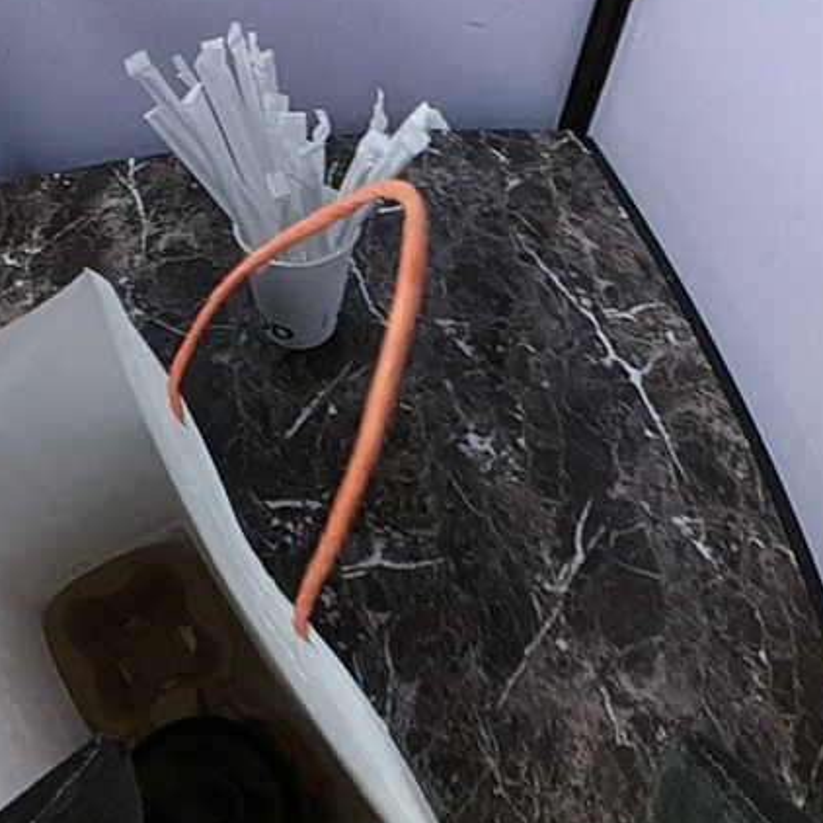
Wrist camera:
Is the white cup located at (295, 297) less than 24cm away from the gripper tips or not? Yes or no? No.
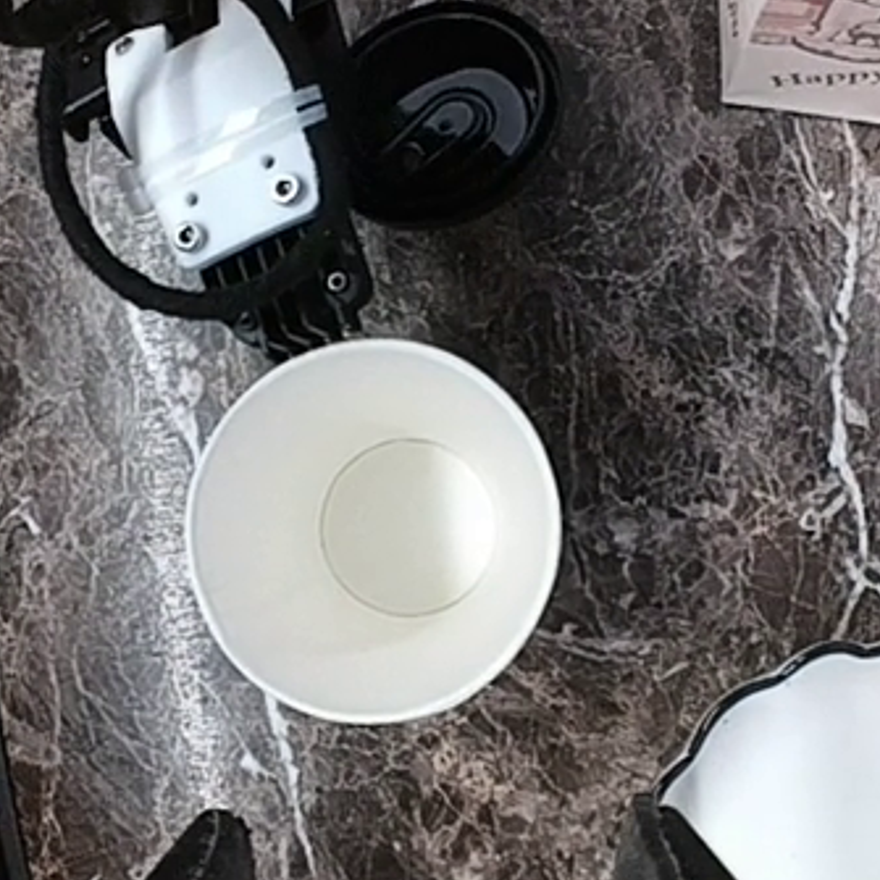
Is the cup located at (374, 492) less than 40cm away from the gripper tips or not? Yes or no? Yes.
